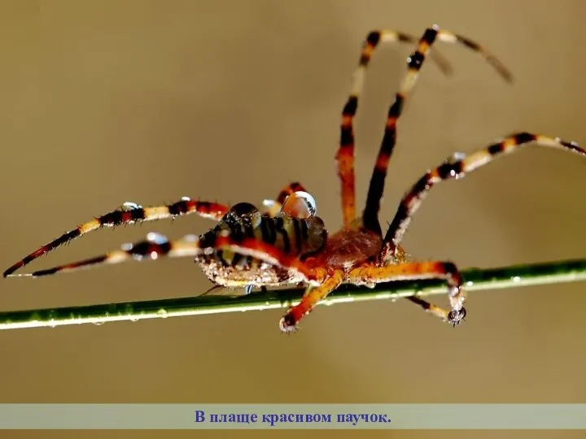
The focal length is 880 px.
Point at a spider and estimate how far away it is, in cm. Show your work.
Pixel: (297, 220)
Endpoints: (4, 273), (574, 143)
Apparent size = sqrt((574 - 4)**2 + (273 - 143)**2) = 585 px
Actual size ~ 4.2 cm
Distance = focal length * actual size / apparent size = 880 * 4.2 / 585 = 6.3 cm
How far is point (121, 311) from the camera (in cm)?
4.7
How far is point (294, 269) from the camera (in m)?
0.060
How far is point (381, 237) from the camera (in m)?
0.069
